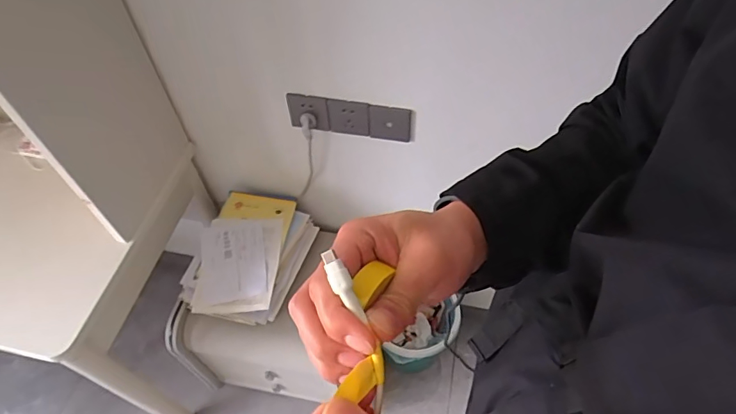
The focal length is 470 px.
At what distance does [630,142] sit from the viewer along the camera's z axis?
1.238ft

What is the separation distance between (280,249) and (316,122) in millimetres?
327

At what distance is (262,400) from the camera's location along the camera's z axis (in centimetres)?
140.4

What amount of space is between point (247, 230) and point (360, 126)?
38.8 centimetres

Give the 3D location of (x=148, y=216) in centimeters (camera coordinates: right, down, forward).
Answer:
(-46.1, 2.0, 97.7)

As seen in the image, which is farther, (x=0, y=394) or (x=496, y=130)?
(x=0, y=394)

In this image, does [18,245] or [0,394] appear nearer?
[18,245]

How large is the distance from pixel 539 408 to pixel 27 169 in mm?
1146

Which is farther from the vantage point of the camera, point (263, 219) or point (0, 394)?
point (0, 394)

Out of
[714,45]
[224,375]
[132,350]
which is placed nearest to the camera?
[714,45]

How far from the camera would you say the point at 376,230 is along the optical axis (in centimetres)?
29.0

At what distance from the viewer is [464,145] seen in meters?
0.95

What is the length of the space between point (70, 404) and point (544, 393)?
59.92 inches

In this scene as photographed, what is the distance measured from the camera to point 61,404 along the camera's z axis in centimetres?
139.7

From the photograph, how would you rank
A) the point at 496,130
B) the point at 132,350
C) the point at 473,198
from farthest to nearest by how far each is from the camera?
the point at 132,350
the point at 496,130
the point at 473,198

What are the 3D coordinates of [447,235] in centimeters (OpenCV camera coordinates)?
(5.0, 1.8, 29.3)

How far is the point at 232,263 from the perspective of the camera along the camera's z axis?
42.35 inches

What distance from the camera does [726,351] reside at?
0.20 meters

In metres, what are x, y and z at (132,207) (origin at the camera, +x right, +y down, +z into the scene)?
(-0.468, 0.000, 0.928)

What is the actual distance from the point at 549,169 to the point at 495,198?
69mm

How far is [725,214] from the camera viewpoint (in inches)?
8.86

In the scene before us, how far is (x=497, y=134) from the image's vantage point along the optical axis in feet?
3.01

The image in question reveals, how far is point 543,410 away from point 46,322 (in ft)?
2.89
